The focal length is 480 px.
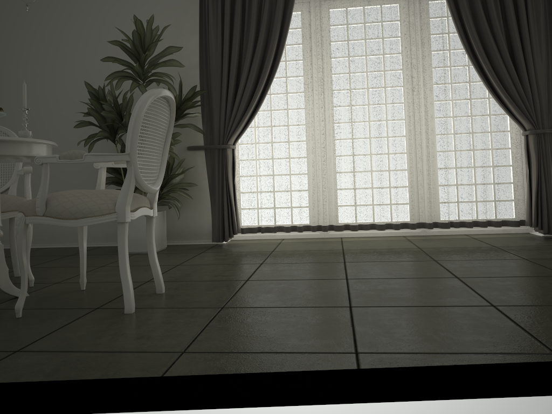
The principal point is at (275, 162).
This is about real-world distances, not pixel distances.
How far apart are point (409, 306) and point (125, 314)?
128cm

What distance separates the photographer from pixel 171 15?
4.87 meters

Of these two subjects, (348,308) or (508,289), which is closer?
(348,308)

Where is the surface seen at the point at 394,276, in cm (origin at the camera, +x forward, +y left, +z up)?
(276, -69, -67)

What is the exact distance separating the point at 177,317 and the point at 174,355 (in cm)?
47

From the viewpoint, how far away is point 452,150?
4.45 m

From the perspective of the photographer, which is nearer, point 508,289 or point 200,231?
point 508,289

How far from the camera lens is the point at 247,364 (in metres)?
1.49

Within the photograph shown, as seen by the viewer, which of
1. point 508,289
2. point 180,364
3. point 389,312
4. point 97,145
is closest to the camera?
point 180,364

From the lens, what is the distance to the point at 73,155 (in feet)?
7.04

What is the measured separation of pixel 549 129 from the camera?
4094 millimetres

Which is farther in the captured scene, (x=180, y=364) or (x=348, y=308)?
(x=348, y=308)

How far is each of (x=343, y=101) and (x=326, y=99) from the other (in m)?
0.16

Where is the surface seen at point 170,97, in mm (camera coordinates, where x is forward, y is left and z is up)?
(2429, 541, 328)

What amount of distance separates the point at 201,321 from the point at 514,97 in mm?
3437

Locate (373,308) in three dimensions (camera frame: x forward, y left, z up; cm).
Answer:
(210, -43, -65)

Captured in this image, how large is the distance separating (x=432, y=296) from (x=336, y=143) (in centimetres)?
239

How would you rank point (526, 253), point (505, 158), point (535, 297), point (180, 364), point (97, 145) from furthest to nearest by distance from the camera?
point (97, 145), point (505, 158), point (526, 253), point (535, 297), point (180, 364)

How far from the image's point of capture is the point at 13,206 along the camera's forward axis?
111 inches

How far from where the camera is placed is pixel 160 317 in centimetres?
207

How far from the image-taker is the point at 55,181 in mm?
4946

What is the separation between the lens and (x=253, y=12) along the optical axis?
4.49 metres

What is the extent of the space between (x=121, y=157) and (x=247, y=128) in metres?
2.38
